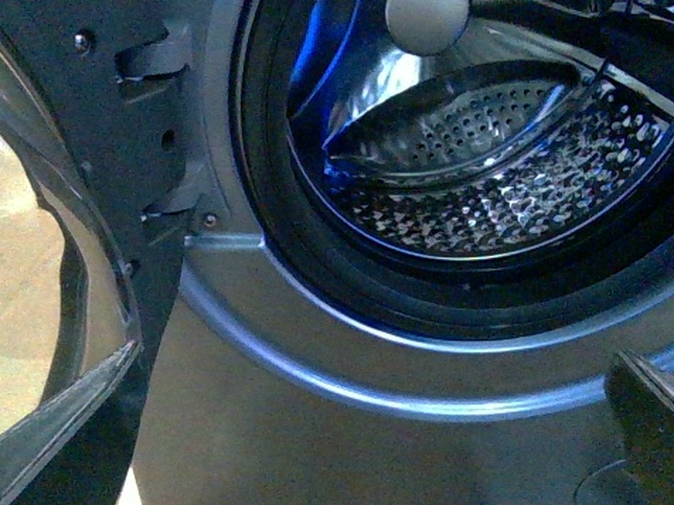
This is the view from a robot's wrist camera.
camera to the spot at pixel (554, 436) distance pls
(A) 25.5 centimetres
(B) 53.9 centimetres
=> (B)
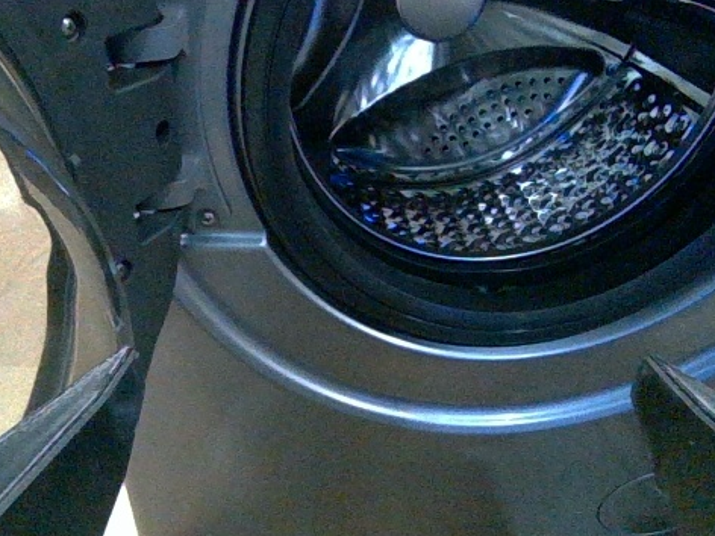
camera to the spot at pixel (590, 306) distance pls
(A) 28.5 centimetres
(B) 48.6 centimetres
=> (B)
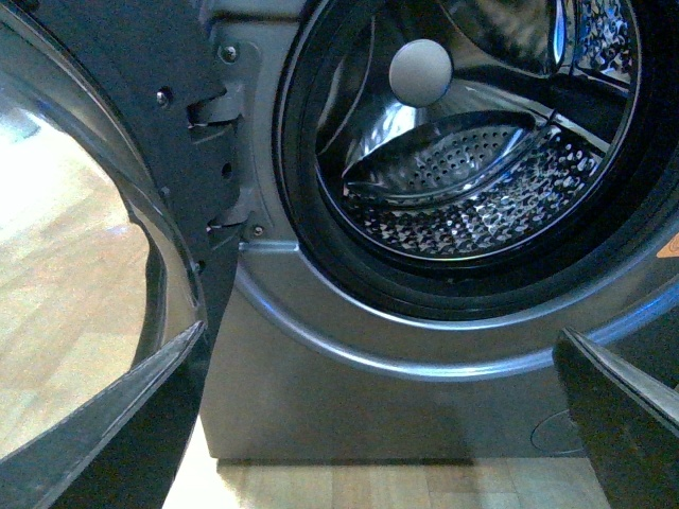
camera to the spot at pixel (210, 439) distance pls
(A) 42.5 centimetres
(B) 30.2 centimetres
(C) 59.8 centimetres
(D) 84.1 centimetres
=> (C)
